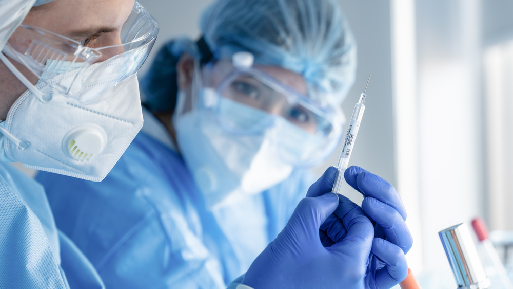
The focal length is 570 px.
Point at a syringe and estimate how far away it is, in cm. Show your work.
Location: (350, 139)
Edges: (334, 192), (369, 75)
Size in pixels = √((369 - 334)² + (192 - 75)²) = 122 px
Real size ≈ 8.7 cm
Depth = focal length · real size / size in pixels = 570 · 8.7 / 122 = 40.6 cm
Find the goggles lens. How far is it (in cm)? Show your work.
Location: (275, 115)
Edges: (208, 89), (337, 143)
Size in pixels = √((337 - 208)² + (143 - 89)²) = 140 px
Real size ≈ 15.9 cm
Depth = focal length · real size / size in pixels = 570 · 15.9 / 140 = 64.7 cm
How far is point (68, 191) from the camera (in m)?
0.56
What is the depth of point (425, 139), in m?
0.83
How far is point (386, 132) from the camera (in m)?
0.85
